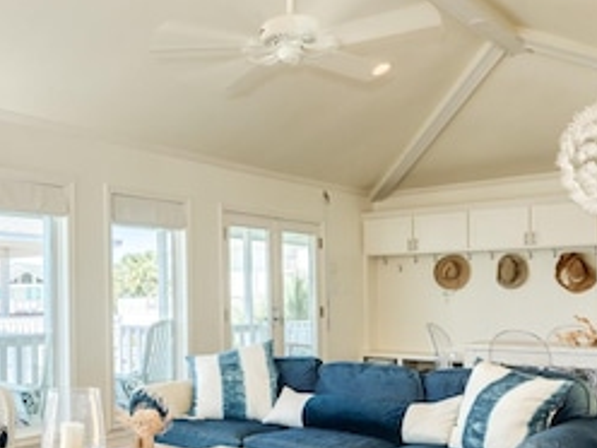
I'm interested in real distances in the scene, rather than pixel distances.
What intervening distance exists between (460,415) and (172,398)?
158 centimetres

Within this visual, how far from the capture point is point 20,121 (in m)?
4.62

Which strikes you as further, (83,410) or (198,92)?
(198,92)

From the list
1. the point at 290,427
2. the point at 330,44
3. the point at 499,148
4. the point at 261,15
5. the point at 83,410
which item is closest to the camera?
the point at 83,410

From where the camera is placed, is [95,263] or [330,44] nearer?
[330,44]

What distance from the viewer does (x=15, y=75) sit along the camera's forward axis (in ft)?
13.9

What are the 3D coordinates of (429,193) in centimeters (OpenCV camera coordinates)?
(137, -30, 852)

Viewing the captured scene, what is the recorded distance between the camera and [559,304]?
25.9 feet

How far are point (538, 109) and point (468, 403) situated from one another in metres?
4.16

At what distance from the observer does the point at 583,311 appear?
25.4ft

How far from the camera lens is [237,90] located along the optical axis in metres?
5.38

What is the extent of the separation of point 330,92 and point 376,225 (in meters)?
2.72

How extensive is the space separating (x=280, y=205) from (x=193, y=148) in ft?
4.70

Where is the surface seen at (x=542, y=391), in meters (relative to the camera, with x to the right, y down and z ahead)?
(0.96, 0.69, 3.15)

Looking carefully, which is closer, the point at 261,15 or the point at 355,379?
the point at 355,379

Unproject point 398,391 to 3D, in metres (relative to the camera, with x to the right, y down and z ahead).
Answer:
(0.48, 0.84, 3.73)

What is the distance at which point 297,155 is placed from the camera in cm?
682

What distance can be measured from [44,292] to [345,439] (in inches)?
98.2

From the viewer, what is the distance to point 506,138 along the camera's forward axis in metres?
7.37

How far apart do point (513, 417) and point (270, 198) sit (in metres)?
4.16

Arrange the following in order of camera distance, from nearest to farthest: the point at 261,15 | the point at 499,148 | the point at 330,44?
1. the point at 330,44
2. the point at 261,15
3. the point at 499,148

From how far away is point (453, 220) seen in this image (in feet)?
26.5

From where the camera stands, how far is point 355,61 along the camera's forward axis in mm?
3585
